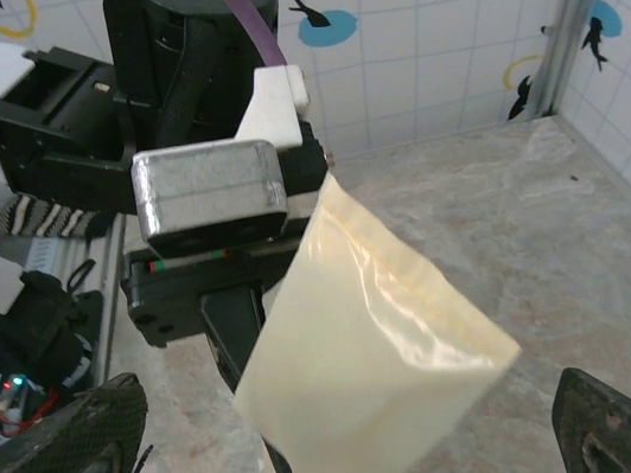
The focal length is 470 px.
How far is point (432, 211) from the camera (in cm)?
66.0
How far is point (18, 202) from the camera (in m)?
0.695
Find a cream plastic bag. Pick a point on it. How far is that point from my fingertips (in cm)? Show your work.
Where the fingertips would meet: pixel (350, 396), depth ≈ 9.5 cm
Cream plastic bag: pixel (371, 357), depth ≈ 8.7 cm
Ahead = object depth - fingertip depth = 8.7 - 9.5 = -0.8 cm
Right of the fingertips ≈ 0.4 cm
Down from the fingertips ≈ -1.0 cm
Total distance = √(ahead² + right² + down²) = √((-0.8)² + 0.4² + (-1.0)²) = 1.3 cm
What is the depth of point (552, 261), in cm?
58.6
